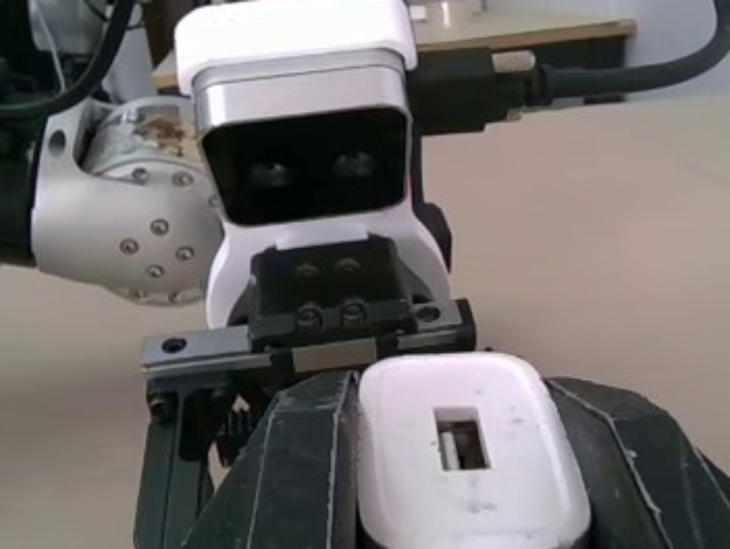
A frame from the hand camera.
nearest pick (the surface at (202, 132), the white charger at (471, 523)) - the white charger at (471, 523)
